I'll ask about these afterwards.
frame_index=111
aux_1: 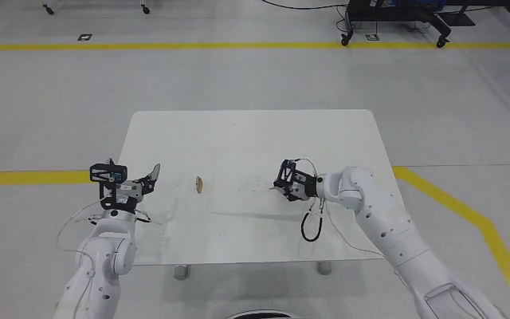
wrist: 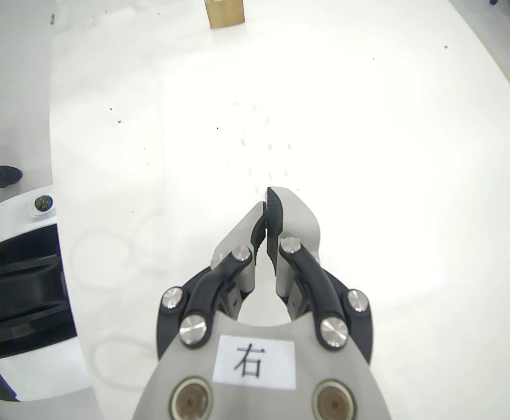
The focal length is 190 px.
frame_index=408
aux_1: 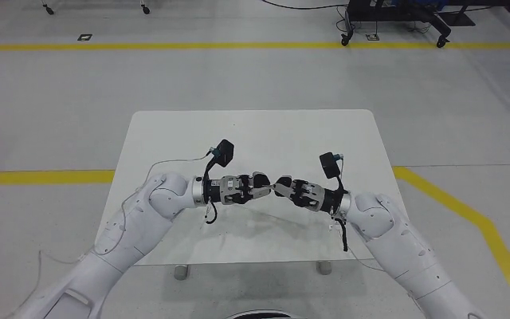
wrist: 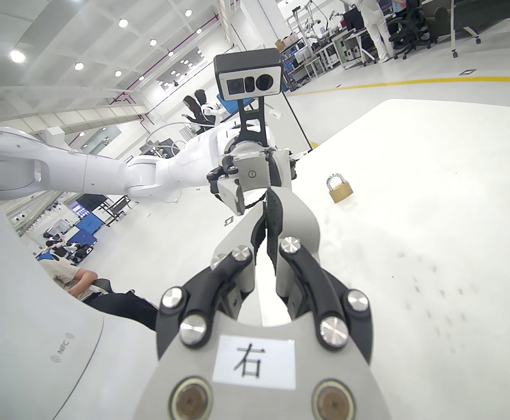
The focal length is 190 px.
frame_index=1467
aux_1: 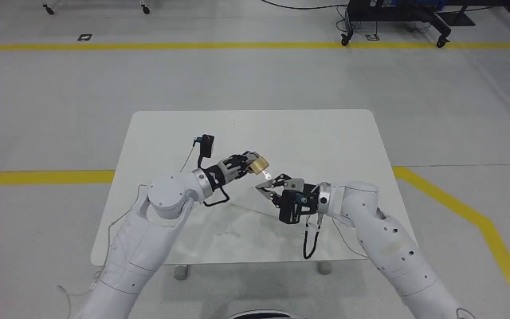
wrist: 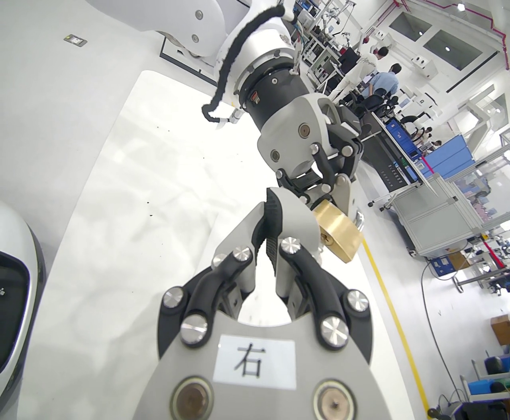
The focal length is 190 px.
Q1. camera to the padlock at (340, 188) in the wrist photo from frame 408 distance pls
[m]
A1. Maybe 0.397 m.

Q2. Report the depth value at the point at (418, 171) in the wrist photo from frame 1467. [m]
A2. About 2.373 m from the camera.

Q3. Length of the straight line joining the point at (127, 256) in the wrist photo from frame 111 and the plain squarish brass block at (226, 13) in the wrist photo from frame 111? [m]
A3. I get 0.298 m.

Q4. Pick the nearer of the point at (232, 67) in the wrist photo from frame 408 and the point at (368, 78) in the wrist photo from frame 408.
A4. The point at (232, 67) in the wrist photo from frame 408, I think.

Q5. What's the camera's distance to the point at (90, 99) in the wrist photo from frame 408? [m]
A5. That's 4.950 m.

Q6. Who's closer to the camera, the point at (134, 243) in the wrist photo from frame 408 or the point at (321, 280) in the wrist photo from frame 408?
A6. Closer: the point at (321, 280) in the wrist photo from frame 408

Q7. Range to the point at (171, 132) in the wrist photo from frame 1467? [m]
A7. It's 0.402 m away.

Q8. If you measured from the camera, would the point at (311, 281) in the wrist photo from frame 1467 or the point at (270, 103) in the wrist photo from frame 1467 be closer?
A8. The point at (311, 281) in the wrist photo from frame 1467 is closer to the camera.

